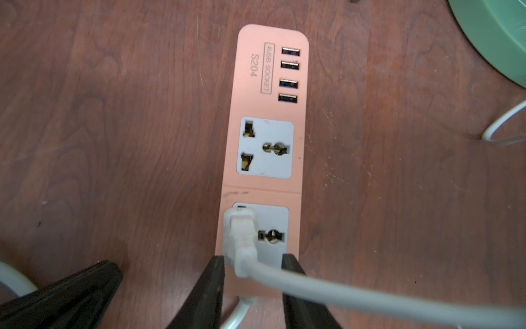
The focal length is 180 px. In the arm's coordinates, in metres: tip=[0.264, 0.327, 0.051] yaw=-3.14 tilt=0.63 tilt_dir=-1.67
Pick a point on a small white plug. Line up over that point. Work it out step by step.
Small white plug: pixel (236, 247)
Going straight down, the gripper lands at: (257, 267)
Gap right in the image ~ -0.010 m
Gap up in the image ~ 0.012 m
Image right, in the arm's axes = (cos(yaw), sin(yaw)) = (cos(-3.14), sin(-3.14)) = (-1.000, -0.002)
Image up, in the arm's axes = (-sin(yaw), cos(yaw)) = (0.002, -1.000)
Move = gap right * image right + gap up * image up = -0.010 * (-1.000, -0.002) + 0.012 * (0.002, -1.000) = (0.010, -0.012) m
New position = tip + move = (0.264, 0.327) + (0.010, -0.012) = (0.274, 0.315) m
Distance to move = sqrt(0.010**2 + (-0.012)**2) = 0.016 m
Already lined up (within 0.02 m)? 0.016 < 0.02, so yes
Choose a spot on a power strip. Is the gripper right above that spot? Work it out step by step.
Power strip: pixel (265, 136)
Going straight down, the gripper lands at: (257, 267)
Gap right in the image ~ 0.009 m
Gap up in the image ~ 0.075 m
Image right, in the arm's axes = (cos(yaw), sin(yaw)) = (cos(-3.14), sin(-3.14)) = (-1.000, -0.002)
Image up, in the arm's axes = (-sin(yaw), cos(yaw)) = (0.002, -1.000)
Move = gap right * image right + gap up * image up = 0.009 * (-1.000, -0.002) + 0.075 * (0.002, -1.000) = (-0.009, -0.075) m
New position = tip + move = (0.264, 0.327) + (-0.009, -0.075) = (0.255, 0.252) m
Distance to move = sqrt((-0.009)**2 + (-0.075)**2) = 0.076 m
Lined up (within 0.02 m)? 0.076 >= 0.02, so no
